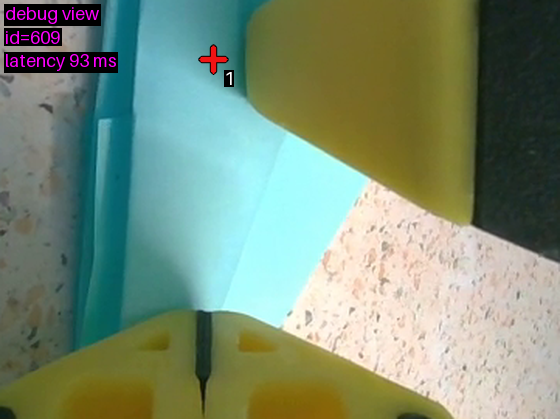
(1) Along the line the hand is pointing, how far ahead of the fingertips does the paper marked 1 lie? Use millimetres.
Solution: 26 mm
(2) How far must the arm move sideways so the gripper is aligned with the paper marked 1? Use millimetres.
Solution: right by 1 mm
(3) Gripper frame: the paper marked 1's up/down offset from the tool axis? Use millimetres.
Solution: up by 37 mm
